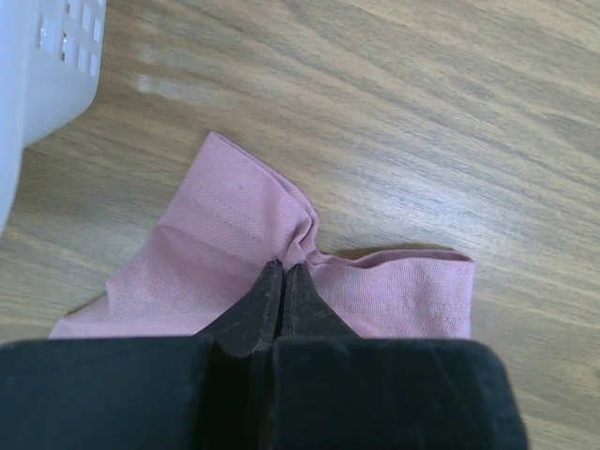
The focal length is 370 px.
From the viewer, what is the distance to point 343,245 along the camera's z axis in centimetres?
15.0

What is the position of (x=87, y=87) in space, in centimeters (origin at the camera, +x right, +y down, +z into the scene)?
(-6.6, -4.4, 11.2)

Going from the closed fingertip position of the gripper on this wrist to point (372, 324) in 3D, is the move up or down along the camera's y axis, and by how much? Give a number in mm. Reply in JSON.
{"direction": "down", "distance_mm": 25}

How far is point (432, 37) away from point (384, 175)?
2.10 inches

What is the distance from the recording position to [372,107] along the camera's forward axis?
13.9 centimetres

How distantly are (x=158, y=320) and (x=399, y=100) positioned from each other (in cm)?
13.0

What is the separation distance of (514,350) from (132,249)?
0.567 feet

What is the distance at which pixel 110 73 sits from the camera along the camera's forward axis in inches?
5.13

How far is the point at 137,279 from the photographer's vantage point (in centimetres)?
14.4

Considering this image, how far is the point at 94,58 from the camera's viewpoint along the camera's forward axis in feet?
0.36

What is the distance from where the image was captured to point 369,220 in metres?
0.15

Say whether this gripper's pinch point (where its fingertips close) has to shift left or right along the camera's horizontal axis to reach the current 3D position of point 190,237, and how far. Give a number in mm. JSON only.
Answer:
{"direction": "left", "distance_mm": 38}

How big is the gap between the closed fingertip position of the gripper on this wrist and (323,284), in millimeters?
16

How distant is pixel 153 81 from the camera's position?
0.432 ft

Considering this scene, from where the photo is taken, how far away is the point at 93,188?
139 mm

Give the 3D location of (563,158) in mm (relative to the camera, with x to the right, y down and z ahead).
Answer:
(107, -29, 149)

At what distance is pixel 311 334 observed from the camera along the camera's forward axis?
7.8 cm

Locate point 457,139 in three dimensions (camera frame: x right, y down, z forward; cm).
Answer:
(6.1, -3.6, 14.4)

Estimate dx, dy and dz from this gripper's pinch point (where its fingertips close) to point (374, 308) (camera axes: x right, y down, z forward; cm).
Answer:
(3.7, 1.7, 0.7)

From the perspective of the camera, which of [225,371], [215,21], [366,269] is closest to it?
[225,371]

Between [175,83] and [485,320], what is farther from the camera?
[485,320]

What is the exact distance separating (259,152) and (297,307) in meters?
0.07

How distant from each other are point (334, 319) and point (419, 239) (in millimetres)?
78

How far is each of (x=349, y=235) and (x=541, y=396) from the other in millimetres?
125

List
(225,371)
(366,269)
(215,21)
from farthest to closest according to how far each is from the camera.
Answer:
(366,269) > (215,21) > (225,371)

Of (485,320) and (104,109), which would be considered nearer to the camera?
(104,109)

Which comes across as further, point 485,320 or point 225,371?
point 485,320
